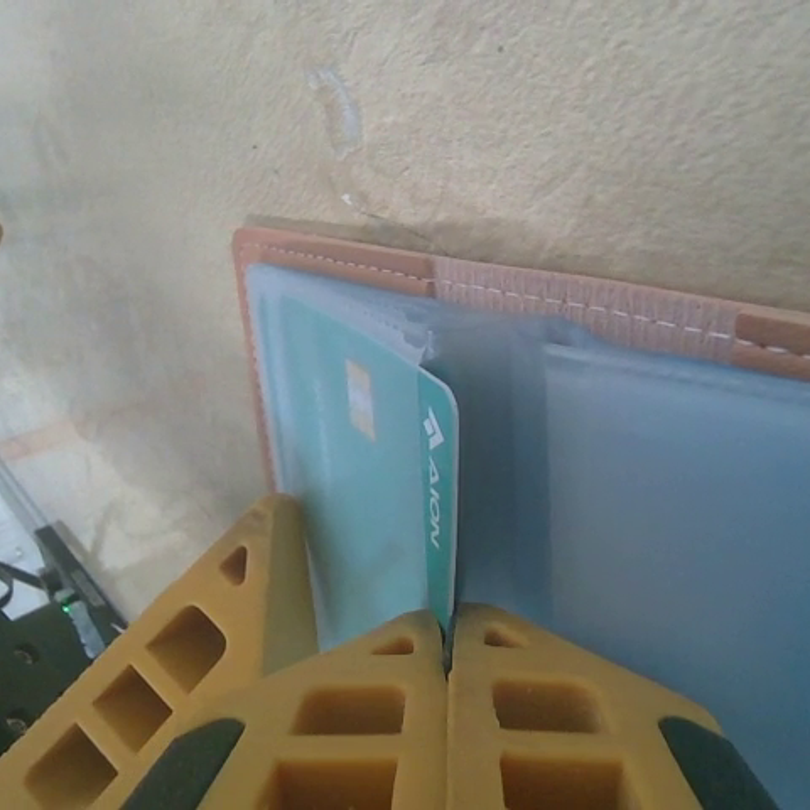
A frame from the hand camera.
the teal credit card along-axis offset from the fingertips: 28 mm
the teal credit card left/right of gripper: Left
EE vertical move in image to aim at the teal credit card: Up
